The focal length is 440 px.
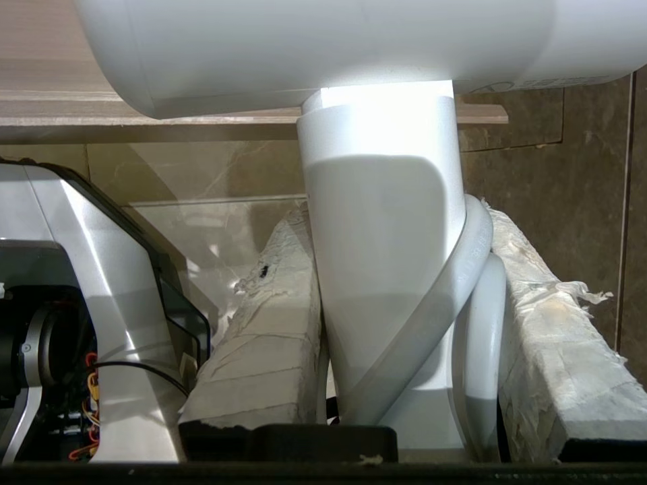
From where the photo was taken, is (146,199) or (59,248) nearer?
(59,248)

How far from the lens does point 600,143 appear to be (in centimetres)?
38.1

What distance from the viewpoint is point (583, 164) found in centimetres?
40.5

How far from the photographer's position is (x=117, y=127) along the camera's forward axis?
1.097ft

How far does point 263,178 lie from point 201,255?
0.562ft

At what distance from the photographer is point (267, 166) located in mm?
775

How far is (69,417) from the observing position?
23.88 inches

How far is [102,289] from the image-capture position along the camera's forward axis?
1.772 feet

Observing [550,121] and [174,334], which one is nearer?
[550,121]

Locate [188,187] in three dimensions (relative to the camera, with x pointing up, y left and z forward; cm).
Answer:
(9.2, 22.6, 75.7)

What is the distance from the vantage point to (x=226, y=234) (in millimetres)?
779

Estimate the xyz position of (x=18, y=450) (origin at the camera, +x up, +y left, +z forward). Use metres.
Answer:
(-0.258, 0.376, 0.570)

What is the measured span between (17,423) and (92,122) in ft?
1.509

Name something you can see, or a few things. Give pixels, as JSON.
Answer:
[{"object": "hair dryer", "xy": [379, 256]}]

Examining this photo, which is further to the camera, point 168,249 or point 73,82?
point 168,249

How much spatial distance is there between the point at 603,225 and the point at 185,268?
25.12 inches

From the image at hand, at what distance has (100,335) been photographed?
542mm

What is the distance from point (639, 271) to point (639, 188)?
0.072 meters
